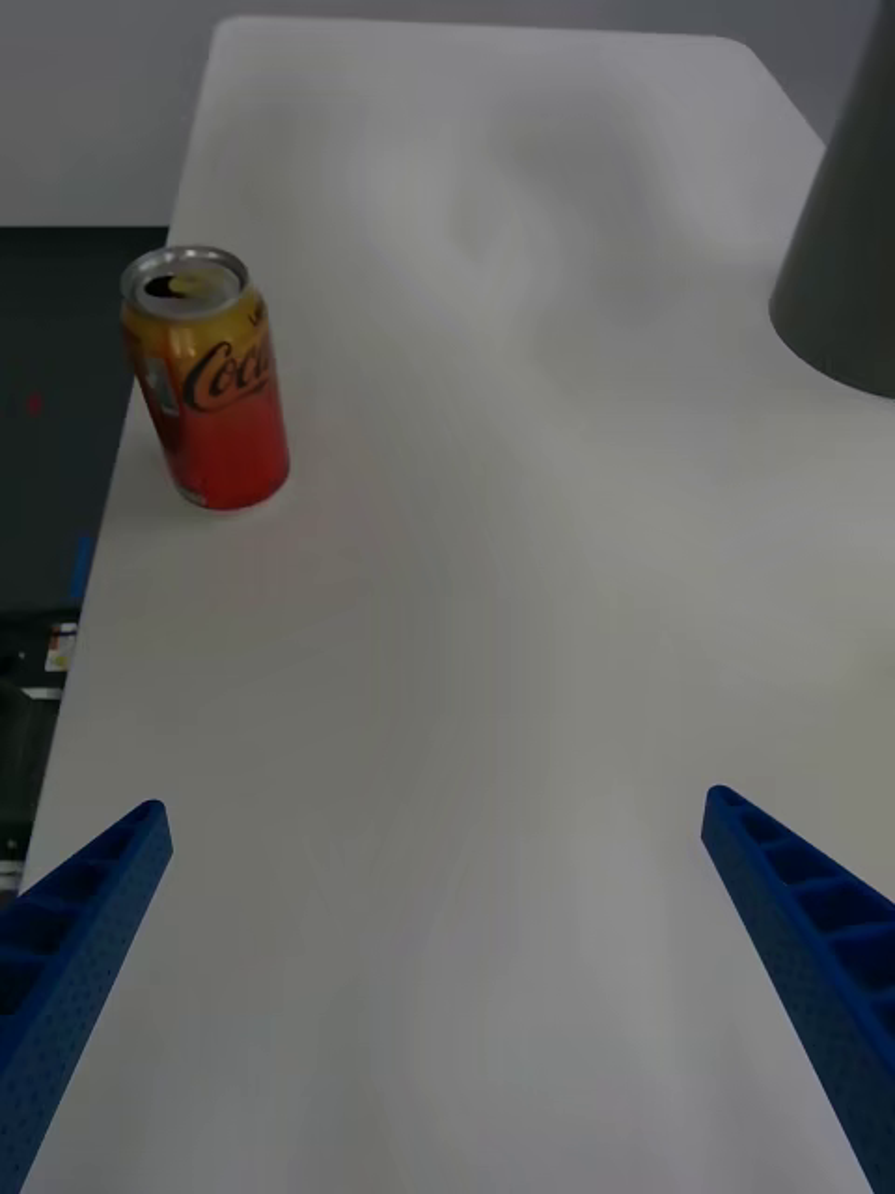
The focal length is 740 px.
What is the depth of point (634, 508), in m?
0.427
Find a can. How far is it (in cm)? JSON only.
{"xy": [207, 375], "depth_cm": 31.5}
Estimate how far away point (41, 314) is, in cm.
162.7
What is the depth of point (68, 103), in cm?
147.1
